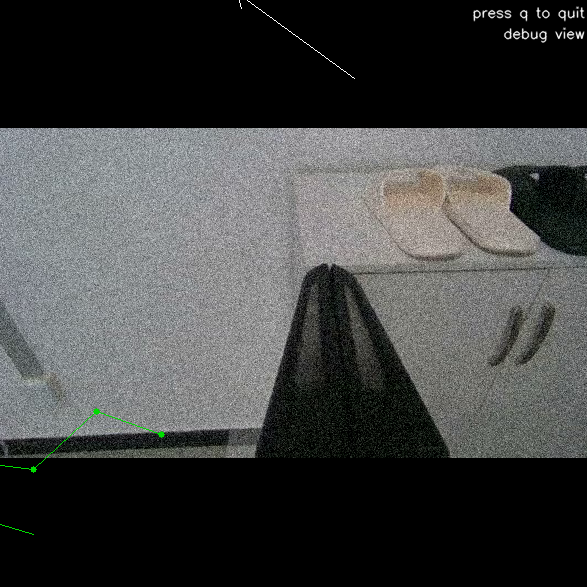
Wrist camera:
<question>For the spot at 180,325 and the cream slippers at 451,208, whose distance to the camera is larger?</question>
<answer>the spot at 180,325</answer>
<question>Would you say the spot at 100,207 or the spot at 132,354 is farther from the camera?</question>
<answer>the spot at 132,354</answer>
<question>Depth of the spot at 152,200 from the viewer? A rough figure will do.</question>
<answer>19 inches</answer>
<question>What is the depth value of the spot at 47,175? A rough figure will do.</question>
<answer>18 inches</answer>
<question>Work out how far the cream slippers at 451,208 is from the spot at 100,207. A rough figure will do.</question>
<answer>17 inches</answer>
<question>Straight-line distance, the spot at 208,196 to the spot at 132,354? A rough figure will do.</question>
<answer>13 inches</answer>
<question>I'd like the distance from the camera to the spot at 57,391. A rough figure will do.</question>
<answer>26 inches</answer>
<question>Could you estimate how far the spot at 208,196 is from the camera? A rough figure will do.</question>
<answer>19 inches</answer>
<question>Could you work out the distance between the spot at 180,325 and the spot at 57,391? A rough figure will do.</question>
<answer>11 inches</answer>
